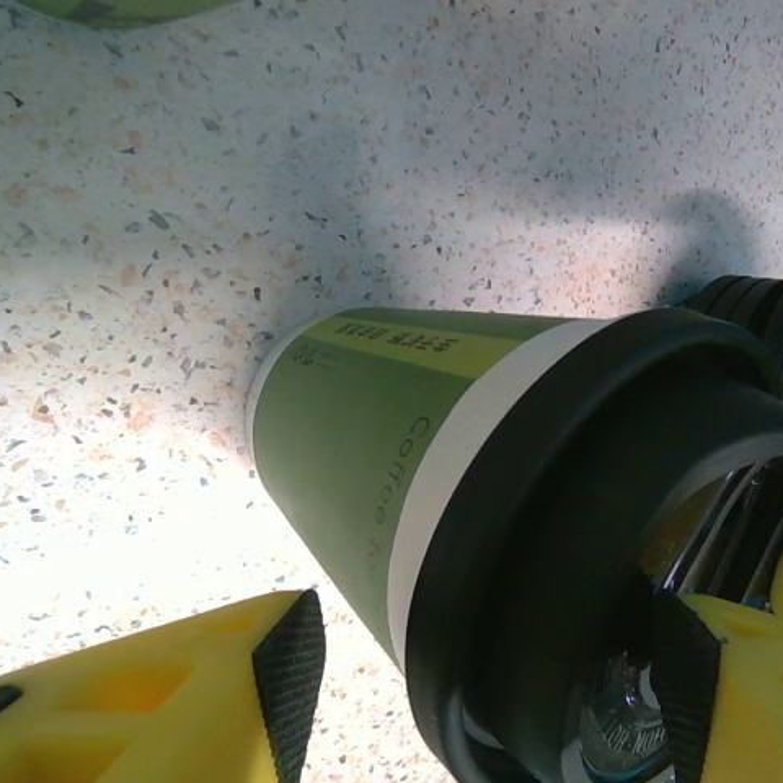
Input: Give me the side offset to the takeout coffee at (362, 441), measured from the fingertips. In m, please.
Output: left 0.022 m
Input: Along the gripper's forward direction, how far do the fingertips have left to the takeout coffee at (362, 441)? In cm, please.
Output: 2.7 cm
